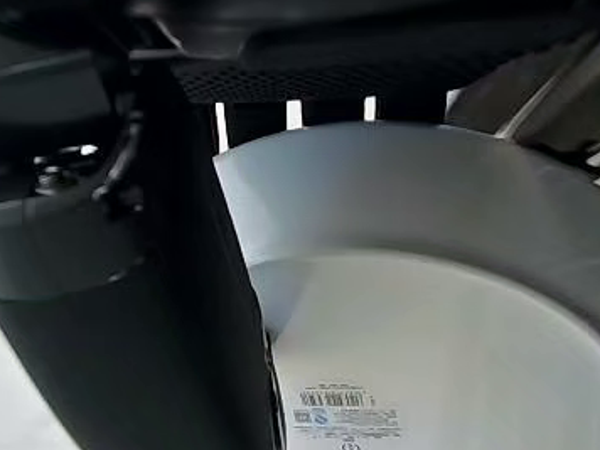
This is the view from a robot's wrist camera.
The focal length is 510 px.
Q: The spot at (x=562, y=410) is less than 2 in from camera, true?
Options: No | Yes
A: No
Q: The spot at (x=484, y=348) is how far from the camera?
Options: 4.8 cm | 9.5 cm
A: 9.5 cm
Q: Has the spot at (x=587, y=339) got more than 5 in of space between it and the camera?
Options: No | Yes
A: No
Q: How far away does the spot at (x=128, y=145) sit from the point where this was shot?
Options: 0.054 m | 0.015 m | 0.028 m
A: 0.054 m
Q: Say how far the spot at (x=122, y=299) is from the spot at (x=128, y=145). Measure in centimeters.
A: 1.8 cm
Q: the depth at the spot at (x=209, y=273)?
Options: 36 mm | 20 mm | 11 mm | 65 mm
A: 65 mm
